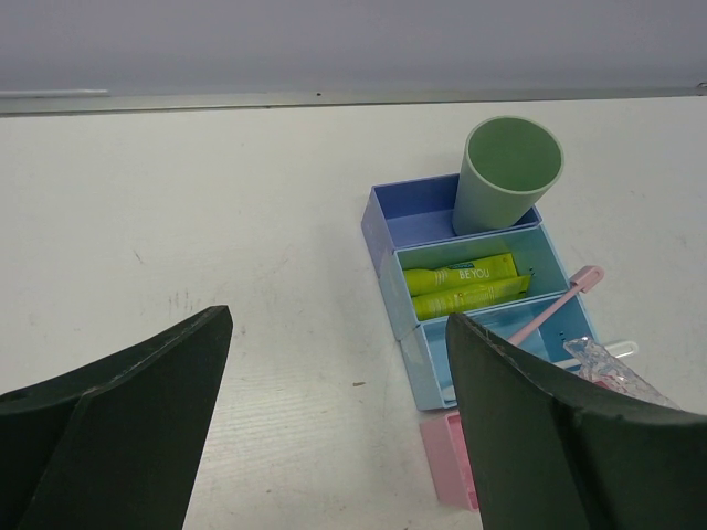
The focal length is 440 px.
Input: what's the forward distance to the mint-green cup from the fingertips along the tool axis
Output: 28.3cm
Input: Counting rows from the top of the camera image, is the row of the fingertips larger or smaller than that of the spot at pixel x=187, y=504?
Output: smaller
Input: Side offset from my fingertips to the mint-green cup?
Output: right by 16.4cm
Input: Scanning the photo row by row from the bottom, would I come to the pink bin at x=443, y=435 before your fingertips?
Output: yep
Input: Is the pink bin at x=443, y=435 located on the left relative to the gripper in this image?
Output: nope
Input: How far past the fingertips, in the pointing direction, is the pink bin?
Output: 4.2cm
